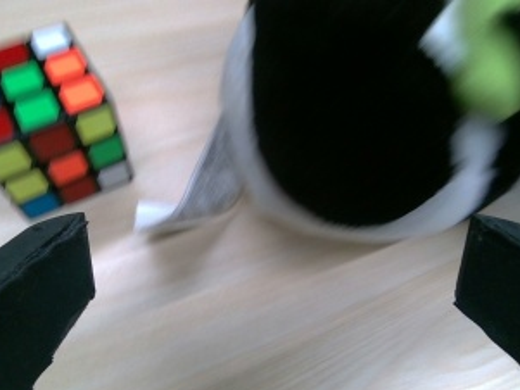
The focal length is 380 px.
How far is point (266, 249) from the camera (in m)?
0.187
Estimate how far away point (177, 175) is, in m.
0.205
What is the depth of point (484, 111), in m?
0.107
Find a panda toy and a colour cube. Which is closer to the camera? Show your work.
Panda toy: at (406, 137), depth ≈ 11.2 cm
Colour cube: at (30, 99), depth ≈ 15.1 cm
Depths: 11.2 < 15.1
Closer to the camera: panda toy
